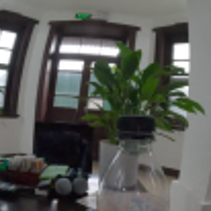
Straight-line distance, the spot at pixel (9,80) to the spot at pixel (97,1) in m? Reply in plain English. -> That's roughly 2.44m.
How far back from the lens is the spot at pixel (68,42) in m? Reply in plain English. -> About 3.97m.
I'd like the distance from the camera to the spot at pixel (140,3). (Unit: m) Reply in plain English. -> Close to 3.13m.
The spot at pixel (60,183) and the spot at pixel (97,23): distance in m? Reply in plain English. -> Somewhere around 3.72m.
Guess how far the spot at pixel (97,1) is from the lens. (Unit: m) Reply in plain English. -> Maybe 3.23m.
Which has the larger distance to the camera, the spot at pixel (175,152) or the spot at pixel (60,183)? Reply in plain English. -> The spot at pixel (175,152) lies farther out.
